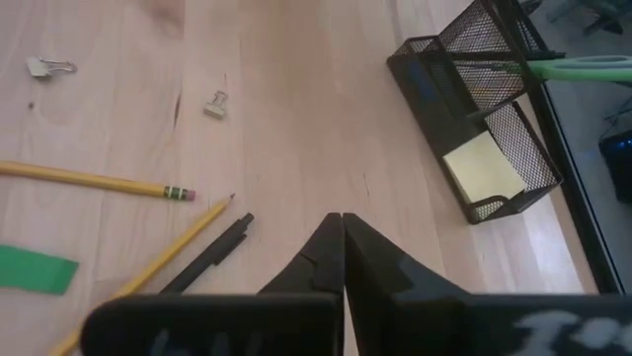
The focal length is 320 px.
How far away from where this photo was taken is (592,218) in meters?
0.405

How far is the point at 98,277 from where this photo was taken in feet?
0.634

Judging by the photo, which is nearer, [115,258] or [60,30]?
[115,258]

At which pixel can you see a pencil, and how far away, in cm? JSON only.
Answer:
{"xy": [95, 180], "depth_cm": 20.6}

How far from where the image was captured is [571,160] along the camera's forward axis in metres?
0.429

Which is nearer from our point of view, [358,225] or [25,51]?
[358,225]

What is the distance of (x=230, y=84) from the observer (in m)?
0.274

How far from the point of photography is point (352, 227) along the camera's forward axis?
0.298 ft

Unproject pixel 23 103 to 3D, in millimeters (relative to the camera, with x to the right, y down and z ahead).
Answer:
(-190, -47, 207)

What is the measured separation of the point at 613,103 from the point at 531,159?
11.045ft

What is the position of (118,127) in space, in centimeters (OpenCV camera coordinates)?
(-14.0, -3.4, 22.6)

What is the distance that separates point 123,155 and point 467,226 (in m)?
0.322

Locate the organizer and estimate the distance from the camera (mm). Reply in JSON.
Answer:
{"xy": [478, 127], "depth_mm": 374}

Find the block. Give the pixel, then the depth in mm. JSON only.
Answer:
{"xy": [37, 269], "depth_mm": 179}

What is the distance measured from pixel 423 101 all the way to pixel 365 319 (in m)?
0.307

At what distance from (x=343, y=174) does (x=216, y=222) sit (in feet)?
0.390

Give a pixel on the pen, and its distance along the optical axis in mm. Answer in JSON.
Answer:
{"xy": [205, 255], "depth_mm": 217}

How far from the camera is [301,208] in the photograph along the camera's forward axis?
264 millimetres

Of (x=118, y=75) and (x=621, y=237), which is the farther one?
(x=621, y=237)

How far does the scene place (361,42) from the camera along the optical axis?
0.360 meters

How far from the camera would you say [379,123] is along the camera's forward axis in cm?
33.1
